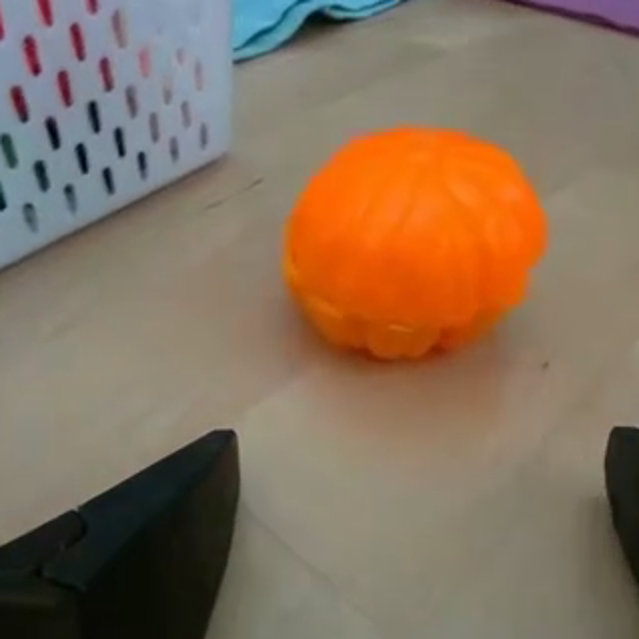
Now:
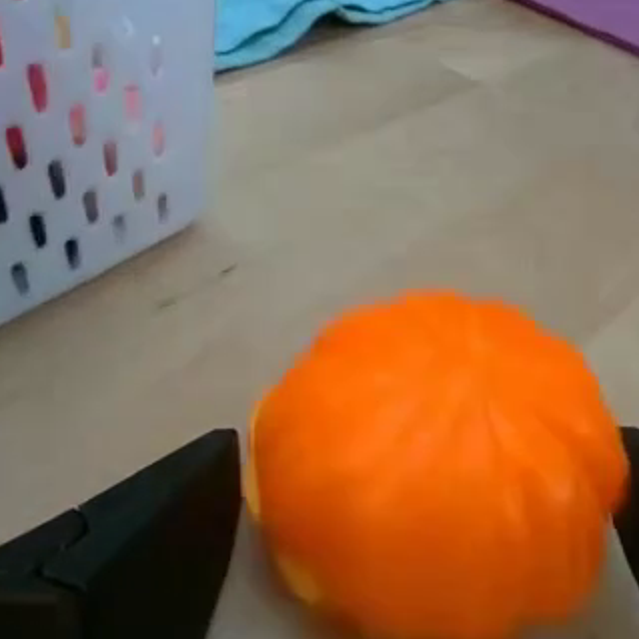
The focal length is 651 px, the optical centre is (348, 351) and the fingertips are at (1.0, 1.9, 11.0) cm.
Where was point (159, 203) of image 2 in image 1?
[169, 145]
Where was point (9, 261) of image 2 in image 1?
[62, 182]
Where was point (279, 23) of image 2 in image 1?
[276, 23]
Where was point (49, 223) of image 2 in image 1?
[89, 153]
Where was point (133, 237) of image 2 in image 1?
[153, 173]
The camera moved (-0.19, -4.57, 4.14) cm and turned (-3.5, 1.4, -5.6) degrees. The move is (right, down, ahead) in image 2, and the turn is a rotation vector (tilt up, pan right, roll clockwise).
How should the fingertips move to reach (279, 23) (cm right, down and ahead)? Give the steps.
In image 1: (276, 23)
Lens distortion: small
Corrected for the turn = (276, 23) rotated by (3.5, -1.4, 5.6) degrees = (293, -36)
Shift in y = -36 - 23 = -59 px
Pixels from centre = -36 - 351 = -387 px
Depth = (focal length * move down - pixels from centre * move ahead) / shift = (651 * (-4.57) - (-387) * 4.14) / (-59) = (-2975.07 - (-1602.18)) / (-59) = -1372.89 / (-59) = 23.3 cm
Right of the camera = (x - centre x) * depth / focal length = (279 - 348) * 23.3 / 651 = -2.5 cm
Down from the camera = (y - centre y) * depth / focal length = (23 - 351) * 23.3 / 651 = -11.7 cm
Offset = (right, down, depth) - fingertips = (-2.5, -11.7, 23.3) - (1.0, 1.9, 11.0) = (-3.5, -13.6, 12.3) cm
Between the fingers? no
